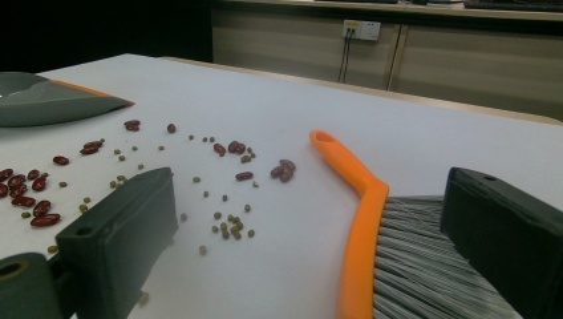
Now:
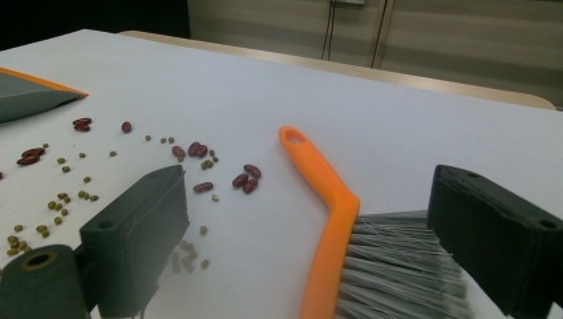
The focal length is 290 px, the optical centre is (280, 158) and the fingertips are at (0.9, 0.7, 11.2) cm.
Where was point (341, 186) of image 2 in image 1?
[371, 176]
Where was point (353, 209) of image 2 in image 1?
[383, 192]
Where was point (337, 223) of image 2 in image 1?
[370, 201]
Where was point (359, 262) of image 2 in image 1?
[391, 233]
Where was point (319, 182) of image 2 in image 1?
[350, 172]
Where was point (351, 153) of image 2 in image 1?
[376, 153]
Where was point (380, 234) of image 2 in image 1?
[411, 212]
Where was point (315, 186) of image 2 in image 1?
[346, 176]
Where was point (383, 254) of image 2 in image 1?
[415, 227]
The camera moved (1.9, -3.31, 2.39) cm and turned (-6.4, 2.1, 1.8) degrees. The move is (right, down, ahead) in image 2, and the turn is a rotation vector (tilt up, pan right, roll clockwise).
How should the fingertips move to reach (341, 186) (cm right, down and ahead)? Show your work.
Match in image 1: (371, 176)
Lens distortion: small
Without the rotation = (371, 176) rotated by (6.4, -2.1, -1.8) degrees = (359, 141)
Parallax in y = 141 − 186 = -45 px
Pixels from centre = 141 − 158 = -17 px
Depth = (focal length × move down − pixels from centre × move ahead) ÷ parallax = (290 × (-3.31) − (-17) × 2.39) ÷ (-45) = (-959.9 − (-40.63)) ÷ (-45) = -919.27 ÷ (-45) = 20.4 cm
Right of the camera = (x − centre x) × depth ÷ focal length = (341 − 280) × 20.4 ÷ 290 = 4.3 cm
Down from the camera = (y − centre y) × depth ÷ focal length = (186 − 158) × 20.4 ÷ 290 = 2.0 cm
Offset = (right, down, depth) − fingertips = (4.3, 2.0, 20.4) − (0.9, 0.7, 11.2) = (3.4, 1.3, 9.2) cm
Would closing now pinch that exact spot? no
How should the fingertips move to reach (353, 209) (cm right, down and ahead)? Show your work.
Match in image 1: (383, 192)
Lens distortion: small
Without the rotation = (383, 192) rotated by (6.4, -2.1, -1.8) degrees = (371, 156)
Parallax in y = 156 − 209 = -53 px
Pixels from centre = 156 − 158 = -2 px
Depth = (focal length × move down − pixels from centre × move ahead) ÷ parallax = (290 × (-3.31) − (-2) × 2.39) ÷ (-53) = (-959.9 − (-4.78)) ÷ (-53) = -955.12 ÷ (-53) = 18.0 cm
Right of the camera = (x − centre x) × depth ÷ focal length = (353 − 280) × 18.0 ÷ 290 = 4.5 cm
Down from the camera = (y − centre y) × depth ÷ focal length = (209 − 158) × 18.0 ÷ 290 = 3.2 cm
Offset = (right, down, depth) − fingertips = (4.5, 3.2, 18.0) − (0.9, 0.7, 11.2) = (3.6, 2.5, 6.8) cm
Would closing now pinch that exact spot? no
